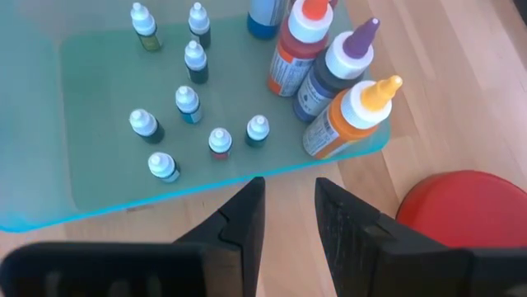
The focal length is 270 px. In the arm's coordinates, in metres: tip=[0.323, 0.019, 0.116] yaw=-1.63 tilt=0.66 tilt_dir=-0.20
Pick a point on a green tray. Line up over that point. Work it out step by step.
Green tray: pixel (99, 70)
Where the gripper would land: (258, 212)
Offset right in the picture ≈ -0.149 m
Offset up in the picture ≈ 0.124 m
Picture right, in the arm's axes = (cos(yaw), sin(yaw)) = (cos(-1.63), sin(-1.63)) = (-0.059, -0.998)
Picture up, in the arm's axes = (-sin(yaw), cos(yaw)) = (0.998, -0.059)
Move = offset right × picture right + offset up × picture up = -0.149 × (-0.059, -0.998) + 0.124 × (0.998, -0.059) = (0.133, 0.141) m
Goal = tip + move = (0.323, 0.019) + (0.133, 0.141) = (0.456, 0.160) m
Length of the move = √(0.133² + 0.141²) = 0.194 m
Already lined up (within 0.02 m)? 0.194 ≥ 0.02, so no
